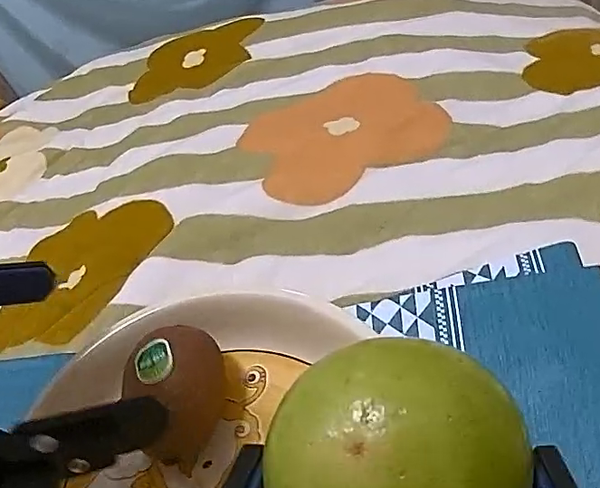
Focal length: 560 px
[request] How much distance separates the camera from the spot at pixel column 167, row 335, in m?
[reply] Looks like 0.242 meters.
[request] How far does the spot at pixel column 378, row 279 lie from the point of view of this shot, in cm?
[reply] I'd estimate 54.7 centimeters.
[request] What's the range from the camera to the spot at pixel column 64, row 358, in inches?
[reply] It's roughly 12.8 inches from the lens.
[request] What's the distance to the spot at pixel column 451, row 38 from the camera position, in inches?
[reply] Looks like 33.8 inches.
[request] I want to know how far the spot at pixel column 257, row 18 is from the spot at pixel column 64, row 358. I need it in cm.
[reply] They're about 93.3 centimeters apart.
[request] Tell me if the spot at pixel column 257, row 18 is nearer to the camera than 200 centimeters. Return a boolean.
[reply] true
